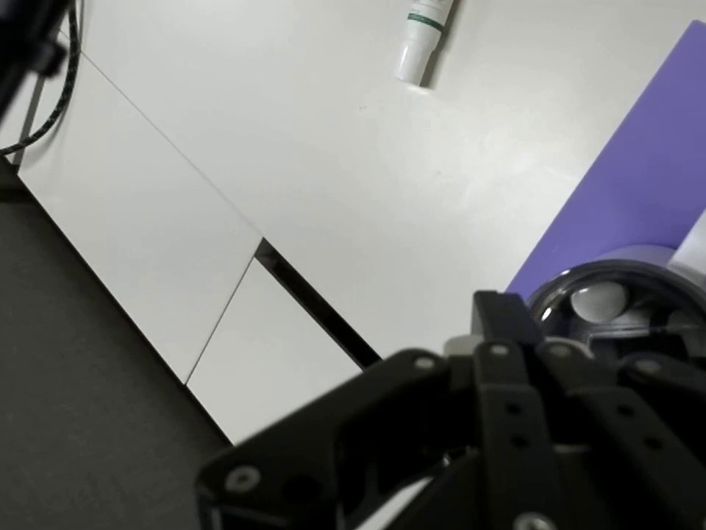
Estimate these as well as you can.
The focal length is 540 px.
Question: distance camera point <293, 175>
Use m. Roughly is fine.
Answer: 0.42 meters

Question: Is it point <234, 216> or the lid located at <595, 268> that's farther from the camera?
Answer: point <234, 216>

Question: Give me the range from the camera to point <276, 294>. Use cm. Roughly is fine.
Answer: 44 centimeters

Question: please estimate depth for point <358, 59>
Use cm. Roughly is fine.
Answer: 37 centimeters

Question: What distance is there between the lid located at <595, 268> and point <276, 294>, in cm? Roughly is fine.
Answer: 29 centimeters

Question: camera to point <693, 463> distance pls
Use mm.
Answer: 79 millimeters

